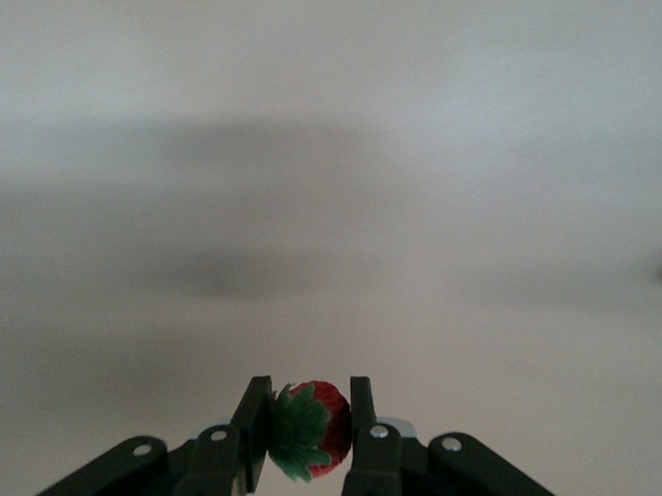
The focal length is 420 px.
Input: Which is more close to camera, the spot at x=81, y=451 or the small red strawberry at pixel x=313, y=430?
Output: The small red strawberry at pixel x=313, y=430
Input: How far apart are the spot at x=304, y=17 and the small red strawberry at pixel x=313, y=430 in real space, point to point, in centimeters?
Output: 25.6 cm
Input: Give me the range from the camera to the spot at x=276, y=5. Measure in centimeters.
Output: 27.5 cm
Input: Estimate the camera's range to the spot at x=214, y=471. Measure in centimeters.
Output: 9.6 cm
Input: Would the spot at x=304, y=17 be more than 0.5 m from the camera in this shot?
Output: No
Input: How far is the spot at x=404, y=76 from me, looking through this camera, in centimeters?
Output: 28.2 cm
